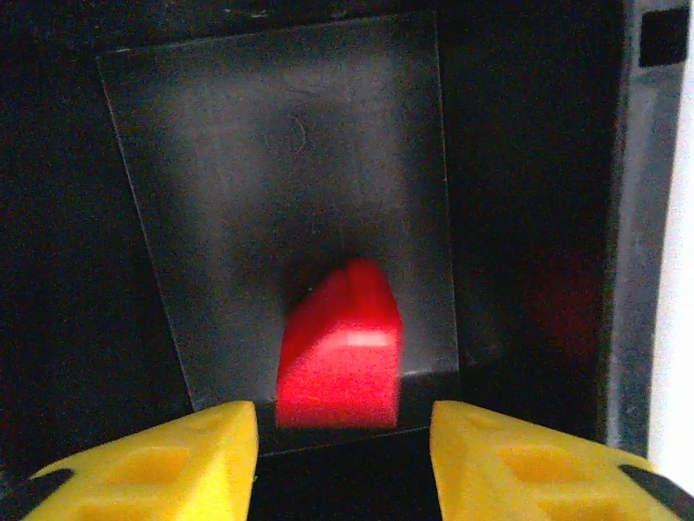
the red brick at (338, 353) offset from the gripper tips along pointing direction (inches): 0.7
